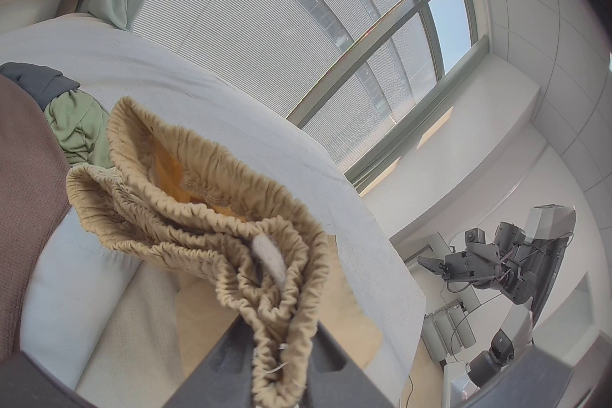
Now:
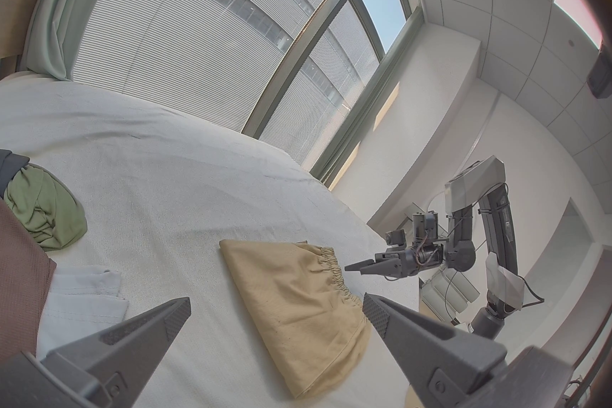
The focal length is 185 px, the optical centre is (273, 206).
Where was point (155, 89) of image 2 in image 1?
[211, 57]
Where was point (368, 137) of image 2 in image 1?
[410, 154]
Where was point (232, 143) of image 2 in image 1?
[277, 126]
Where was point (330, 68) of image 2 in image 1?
[388, 75]
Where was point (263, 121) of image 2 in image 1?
[308, 114]
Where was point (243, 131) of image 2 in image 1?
[288, 118]
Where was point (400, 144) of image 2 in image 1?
[440, 169]
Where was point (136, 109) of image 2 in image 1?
[191, 71]
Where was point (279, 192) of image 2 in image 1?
[315, 183]
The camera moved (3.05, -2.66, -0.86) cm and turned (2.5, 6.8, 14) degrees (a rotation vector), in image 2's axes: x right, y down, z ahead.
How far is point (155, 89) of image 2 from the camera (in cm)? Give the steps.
In image 1: (211, 57)
Lens distortion: too large to triangulate
Depth by eye ~ 88.1 cm
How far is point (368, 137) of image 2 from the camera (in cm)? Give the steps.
In image 1: (410, 154)
Lens distortion: too large to triangulate
Depth by eye ~ 190.8 cm
